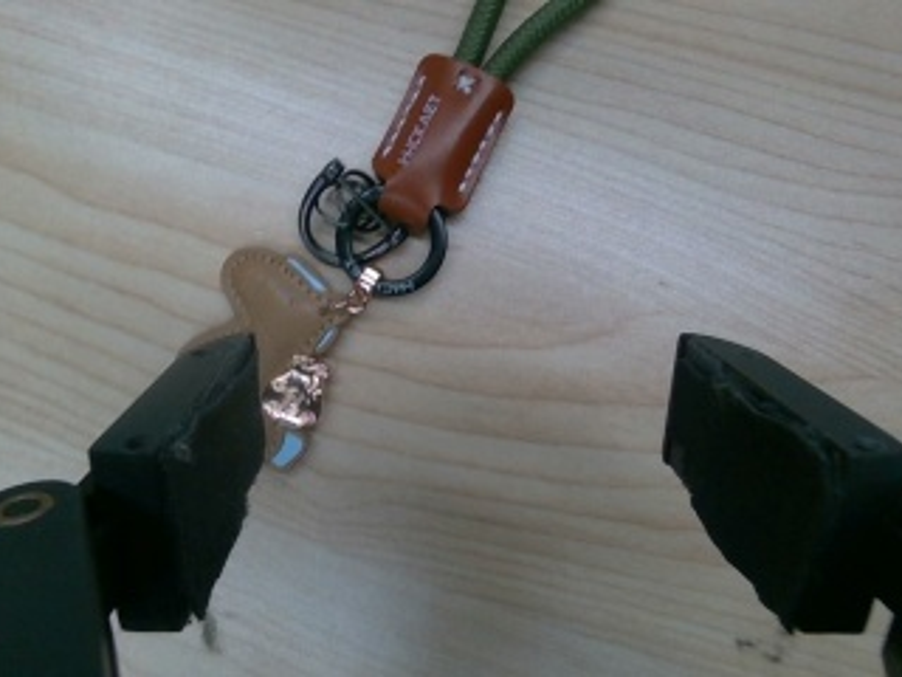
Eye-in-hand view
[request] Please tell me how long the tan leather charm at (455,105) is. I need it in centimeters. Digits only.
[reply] 3.9
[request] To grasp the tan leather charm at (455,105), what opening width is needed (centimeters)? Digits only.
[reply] 2.4
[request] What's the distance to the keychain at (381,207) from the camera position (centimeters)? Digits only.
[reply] 14.8
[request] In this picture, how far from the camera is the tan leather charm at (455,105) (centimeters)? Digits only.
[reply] 14.3
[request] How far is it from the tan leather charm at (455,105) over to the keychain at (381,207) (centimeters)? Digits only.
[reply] 2.9
